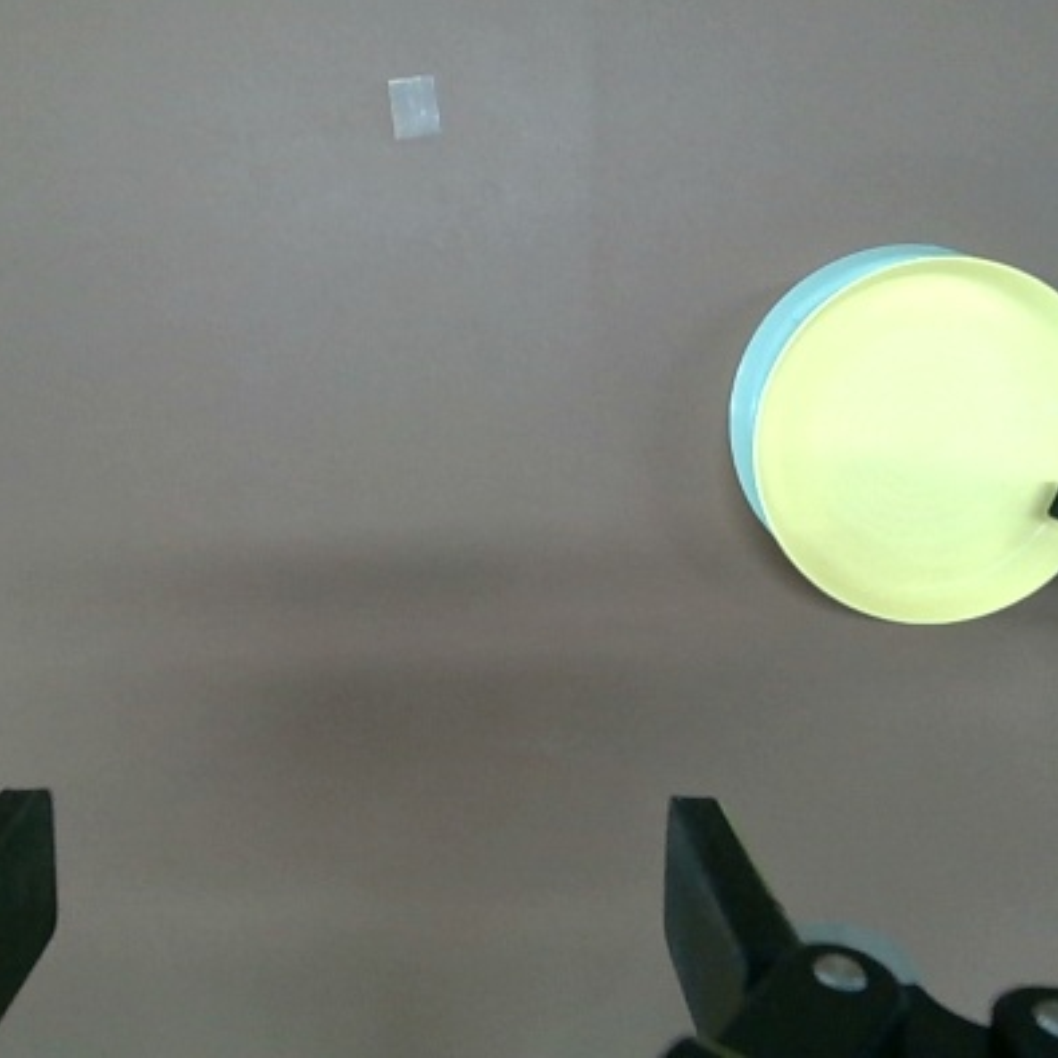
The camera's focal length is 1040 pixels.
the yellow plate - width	6 inches
